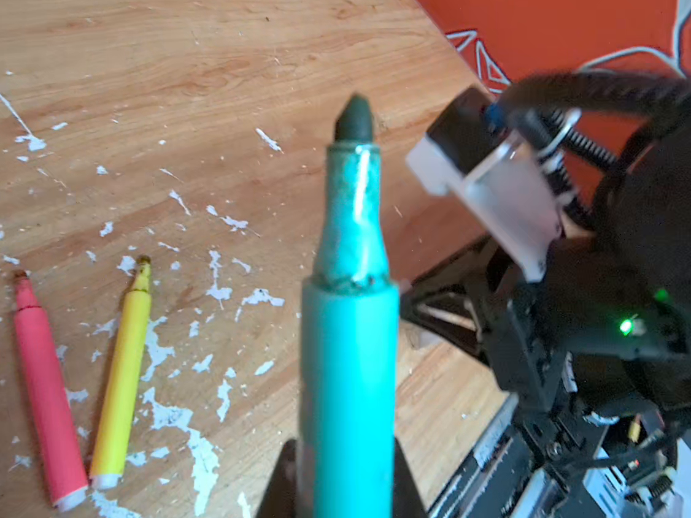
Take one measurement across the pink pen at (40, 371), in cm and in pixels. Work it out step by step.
Physical size ≈ 12.2 cm
Endpoints: (16, 272), (74, 507)
Size in the image = √((74 − 16)² + (507 − 272)²) = 242 px
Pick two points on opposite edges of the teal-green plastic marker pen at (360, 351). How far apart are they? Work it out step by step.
Physical size ≈ 1.4 cm
Endpoints: (301, 350), (395, 352)
Size in the image = √((395 − 301)² + (352 − 350)²) = 94 px
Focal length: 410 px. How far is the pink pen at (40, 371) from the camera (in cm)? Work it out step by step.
Distance from the camera = focal length × physical size ÷ size in the image = 410 × 12.2 ÷ 242 = 20.7 cm
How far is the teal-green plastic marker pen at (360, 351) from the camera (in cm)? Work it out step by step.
Distance from the camera = focal length × physical size ÷ size in the image = 410 × 1.4 ÷ 94 = 6.1 cm
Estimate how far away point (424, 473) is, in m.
0.29
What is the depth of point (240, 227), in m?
0.32
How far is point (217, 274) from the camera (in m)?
0.30
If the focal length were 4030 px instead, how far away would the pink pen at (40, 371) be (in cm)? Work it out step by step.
Distance from the camera = focal length × physical size ÷ size in the image = 4030 × 12.2 ÷ 242 = 203.2 cm
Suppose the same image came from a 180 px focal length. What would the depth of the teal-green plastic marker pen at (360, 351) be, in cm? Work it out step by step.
Distance from the camera = focal length × physical size ÷ size in the image = 180 × 1.4 ÷ 94 = 2.7 cm
